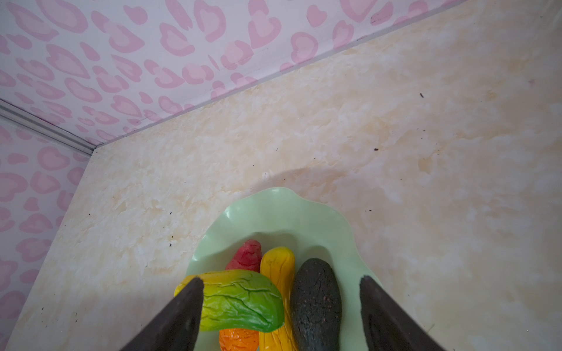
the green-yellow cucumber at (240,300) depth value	0.178m
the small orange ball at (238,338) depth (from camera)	0.205m
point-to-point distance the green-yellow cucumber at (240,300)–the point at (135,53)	0.502m
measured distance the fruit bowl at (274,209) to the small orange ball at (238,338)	0.131m
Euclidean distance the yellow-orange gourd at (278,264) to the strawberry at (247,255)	0.041m
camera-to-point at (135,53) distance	0.416m
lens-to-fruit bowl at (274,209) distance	0.246m
